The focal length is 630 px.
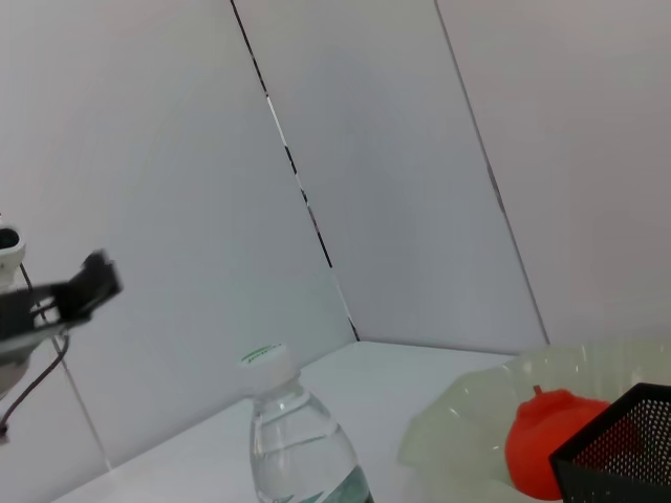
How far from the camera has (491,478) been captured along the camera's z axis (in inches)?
18.45

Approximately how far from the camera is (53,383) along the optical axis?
2.749 feet

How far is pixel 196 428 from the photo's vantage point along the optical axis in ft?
2.921

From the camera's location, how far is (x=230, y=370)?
3.113 ft

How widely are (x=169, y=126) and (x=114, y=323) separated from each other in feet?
0.945

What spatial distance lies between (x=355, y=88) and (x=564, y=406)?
49.5 centimetres

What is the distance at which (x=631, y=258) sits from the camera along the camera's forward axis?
1.821 feet

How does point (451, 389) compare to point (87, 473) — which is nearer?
point (451, 389)

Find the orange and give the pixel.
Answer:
(545, 445)

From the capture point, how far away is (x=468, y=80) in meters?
0.636

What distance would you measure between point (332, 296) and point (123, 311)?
32.4 centimetres

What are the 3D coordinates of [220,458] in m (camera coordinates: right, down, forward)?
(-0.142, 0.240, 0.745)

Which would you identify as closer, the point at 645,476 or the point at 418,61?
the point at 645,476

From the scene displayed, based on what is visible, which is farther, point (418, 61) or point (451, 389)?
point (418, 61)

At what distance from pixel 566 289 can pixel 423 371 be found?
0.226m

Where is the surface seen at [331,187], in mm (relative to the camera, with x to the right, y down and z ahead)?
(-16, -97, 930)

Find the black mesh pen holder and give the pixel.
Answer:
(629, 452)

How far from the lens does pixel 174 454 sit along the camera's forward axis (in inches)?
32.21

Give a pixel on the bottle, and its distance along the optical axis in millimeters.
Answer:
(301,445), 337 millimeters

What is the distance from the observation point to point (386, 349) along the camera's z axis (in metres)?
0.936

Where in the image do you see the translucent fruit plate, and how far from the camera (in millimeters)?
[472, 402], 530 millimeters
